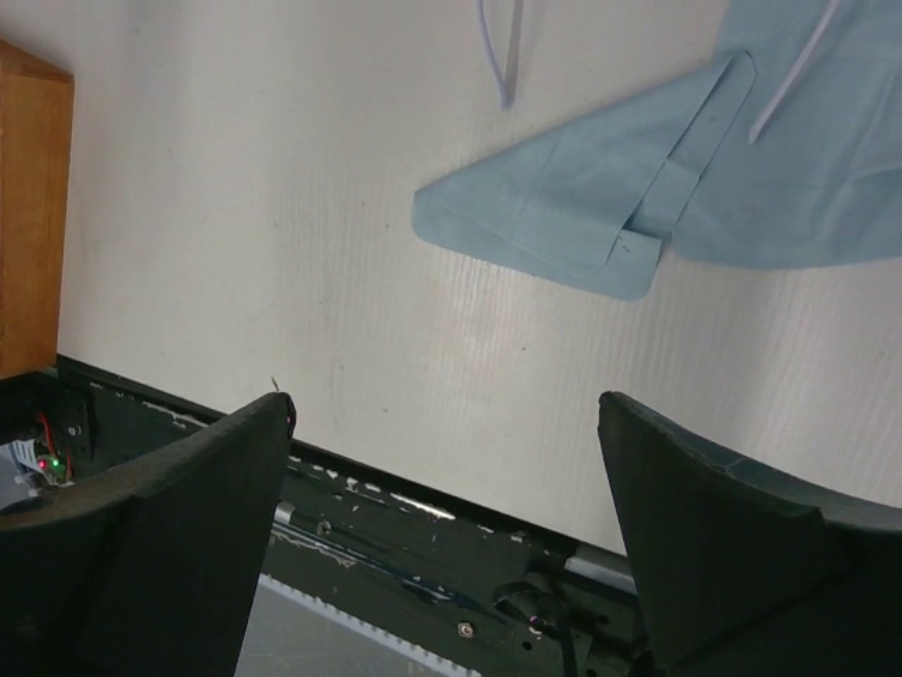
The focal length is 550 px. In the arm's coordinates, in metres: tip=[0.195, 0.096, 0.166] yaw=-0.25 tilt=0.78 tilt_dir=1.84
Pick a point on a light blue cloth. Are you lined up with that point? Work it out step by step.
Light blue cloth: at (578, 208)
Going straight down, the gripper lands at: (578, 310)
Gap right in the image ≈ -0.002 m
Gap up in the image ≈ 0.052 m
Image right, in the arm's axes = (cos(yaw), sin(yaw)) = (cos(-0.25), sin(-0.25)) = (0.969, -0.247)
Image up, in the arm's axes = (-sin(yaw), cos(yaw)) = (0.247, 0.969)
Move = gap right × image right + gap up × image up = -0.002 × (0.969, -0.247) + 0.052 × (0.247, 0.969) = (0.011, 0.051) m
New position = tip + move = (0.195, 0.096) + (0.011, 0.051) = (0.206, 0.147) m
Length of the move = √(0.011² + 0.051²) = 0.052 m
Lined up (within 0.02 m)? 0.052 ≥ 0.02, so no
